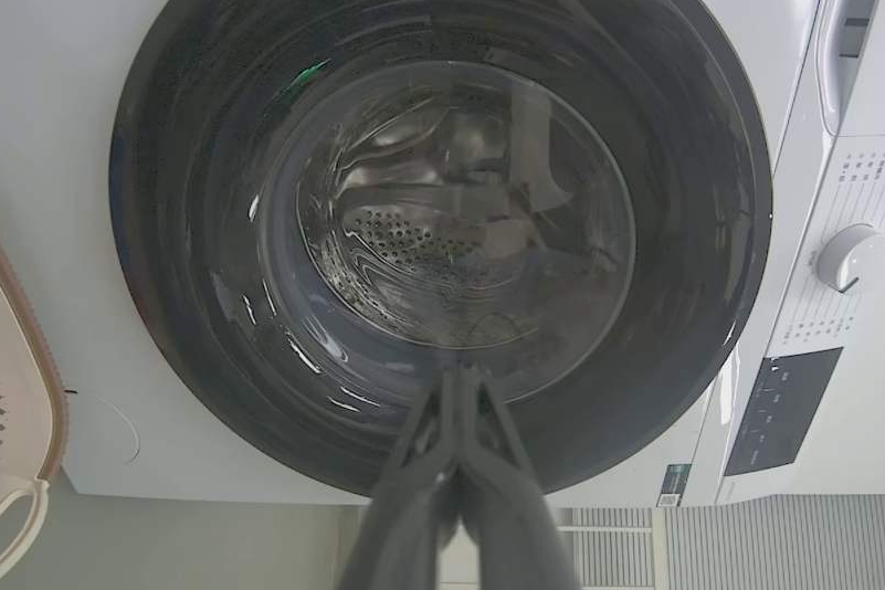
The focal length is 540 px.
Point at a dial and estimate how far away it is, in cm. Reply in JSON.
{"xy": [855, 256], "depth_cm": 43.6}
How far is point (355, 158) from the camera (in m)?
0.443
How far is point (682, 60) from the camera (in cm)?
33.9
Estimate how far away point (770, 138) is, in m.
0.390
